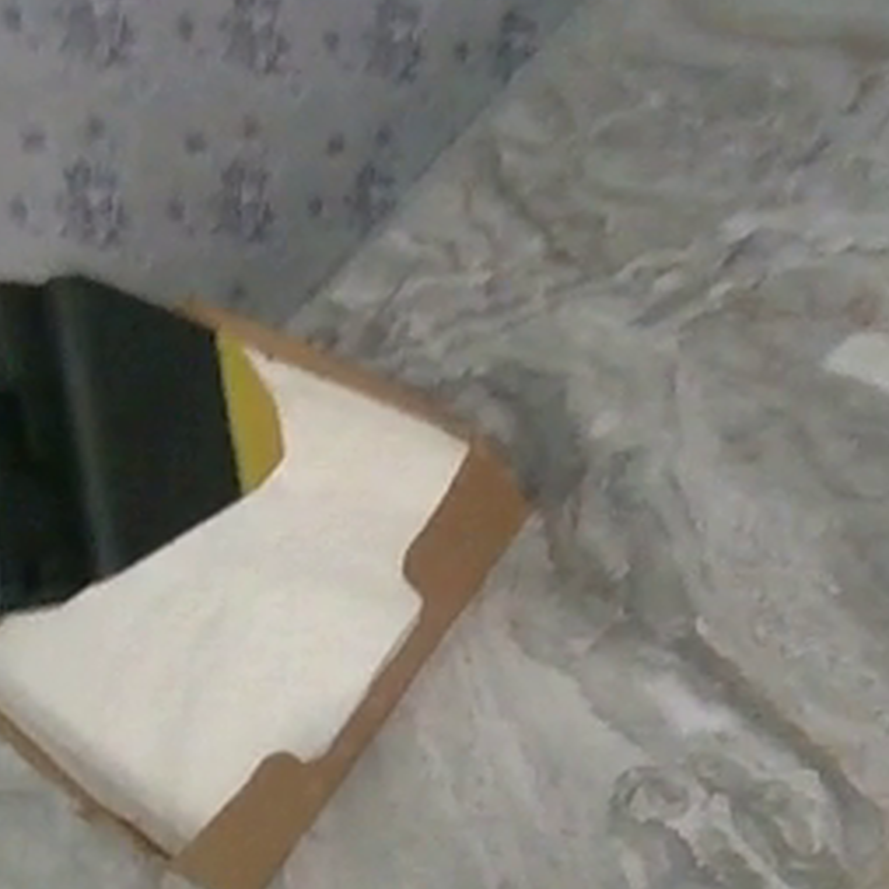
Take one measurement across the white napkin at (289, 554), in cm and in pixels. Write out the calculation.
Actual size ≈ 22.1 cm
Opposite edges: (71, 776), (423, 420)
Size in pixels = √((423 − 71)² + (776 − 420)²) = 501 px
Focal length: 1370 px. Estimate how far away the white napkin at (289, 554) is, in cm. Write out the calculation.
Distance from the camera = focal length × actual size / size in pixels = 1370 × 22.1 / 501 = 60.4 cm
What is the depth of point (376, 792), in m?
0.556
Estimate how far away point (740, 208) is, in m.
0.592
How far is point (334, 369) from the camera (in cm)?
61.6
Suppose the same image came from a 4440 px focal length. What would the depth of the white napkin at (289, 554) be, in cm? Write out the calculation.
Distance from the camera = focal length × actual size / size in pixels = 4440 × 22.1 / 501 = 195.9 cm
